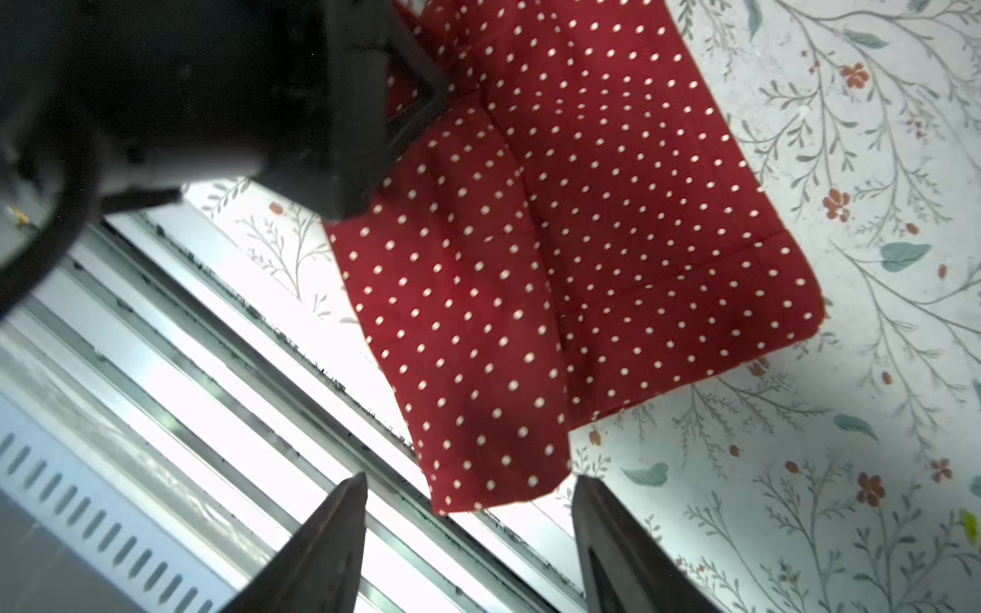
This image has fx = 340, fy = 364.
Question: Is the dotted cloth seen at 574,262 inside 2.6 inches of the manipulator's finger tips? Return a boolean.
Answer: False

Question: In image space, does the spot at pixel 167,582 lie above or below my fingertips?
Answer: Below

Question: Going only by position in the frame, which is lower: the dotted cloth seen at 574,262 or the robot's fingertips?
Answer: The robot's fingertips

